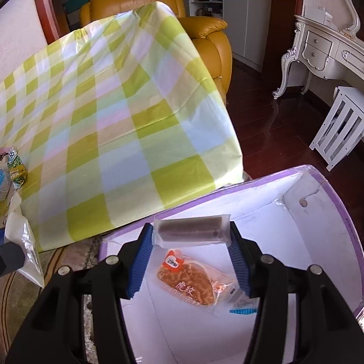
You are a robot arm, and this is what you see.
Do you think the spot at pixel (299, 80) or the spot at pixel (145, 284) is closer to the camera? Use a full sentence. Of the spot at pixel (299, 80) and the spot at pixel (145, 284), nearest the camera position is the spot at pixel (145, 284).
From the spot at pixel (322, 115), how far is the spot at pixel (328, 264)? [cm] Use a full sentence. A string stretched from the spot at pixel (322, 115) to the spot at pixel (328, 264) would measure 153.5 centimetres.
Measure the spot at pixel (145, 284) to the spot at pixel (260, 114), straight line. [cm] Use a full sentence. Taking depth into account, the spot at pixel (145, 284) and the spot at pixel (260, 114) are 123.2 centimetres apart.
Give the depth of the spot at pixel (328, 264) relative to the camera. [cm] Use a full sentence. The camera's distance to the spot at pixel (328, 264) comes out to 18.3 centimetres.
